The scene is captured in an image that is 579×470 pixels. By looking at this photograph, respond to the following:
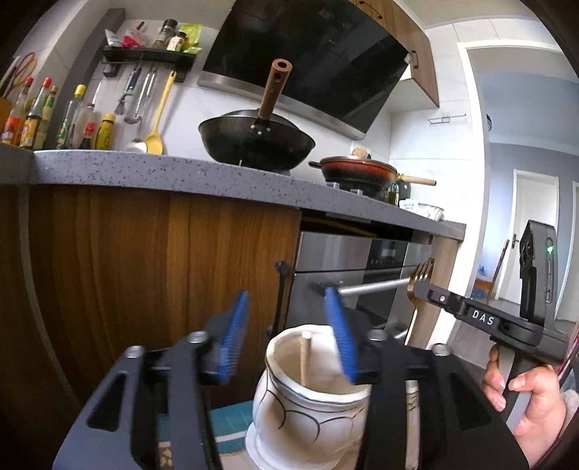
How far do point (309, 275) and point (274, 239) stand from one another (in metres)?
0.108

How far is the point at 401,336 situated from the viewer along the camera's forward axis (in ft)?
2.126

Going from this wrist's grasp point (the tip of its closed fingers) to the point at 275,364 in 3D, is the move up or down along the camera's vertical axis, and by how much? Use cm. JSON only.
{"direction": "down", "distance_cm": 4.3}

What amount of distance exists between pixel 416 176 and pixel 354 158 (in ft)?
2.359

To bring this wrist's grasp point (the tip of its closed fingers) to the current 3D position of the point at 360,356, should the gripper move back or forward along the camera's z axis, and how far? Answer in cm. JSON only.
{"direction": "back", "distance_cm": 5.7}

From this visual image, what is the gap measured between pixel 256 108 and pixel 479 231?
1241 millimetres

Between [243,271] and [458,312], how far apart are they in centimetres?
30.1

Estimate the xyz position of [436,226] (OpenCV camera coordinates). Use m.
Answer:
(0.505, -0.043, 0.649)

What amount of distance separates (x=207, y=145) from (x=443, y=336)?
4.683 feet

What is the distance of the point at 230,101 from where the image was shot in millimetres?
783

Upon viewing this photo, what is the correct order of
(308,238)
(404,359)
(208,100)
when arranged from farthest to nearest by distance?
(208,100)
(308,238)
(404,359)

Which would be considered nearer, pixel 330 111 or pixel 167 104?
pixel 167 104

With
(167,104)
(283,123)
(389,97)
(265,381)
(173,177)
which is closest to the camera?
(265,381)

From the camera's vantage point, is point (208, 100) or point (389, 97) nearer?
point (208, 100)

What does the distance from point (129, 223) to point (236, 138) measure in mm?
357

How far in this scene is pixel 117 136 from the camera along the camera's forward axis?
0.567 m

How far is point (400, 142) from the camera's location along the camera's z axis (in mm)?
1263

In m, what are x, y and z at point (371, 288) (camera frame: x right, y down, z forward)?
(0.183, 0.112, 0.467)

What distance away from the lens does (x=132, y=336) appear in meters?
0.265

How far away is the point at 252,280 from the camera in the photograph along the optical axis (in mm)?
362

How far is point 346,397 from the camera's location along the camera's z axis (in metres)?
0.099

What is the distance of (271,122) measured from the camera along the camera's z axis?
47.3 centimetres

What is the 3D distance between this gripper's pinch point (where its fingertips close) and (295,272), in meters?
0.280

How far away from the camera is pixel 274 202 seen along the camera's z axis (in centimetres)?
32.2

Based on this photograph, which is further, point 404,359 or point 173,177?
point 173,177

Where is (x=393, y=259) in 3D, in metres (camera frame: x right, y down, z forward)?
(0.290, 0.057, 0.574)

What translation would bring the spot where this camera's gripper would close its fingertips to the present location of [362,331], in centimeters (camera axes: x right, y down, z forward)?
(3.2, 0.6, -4.3)
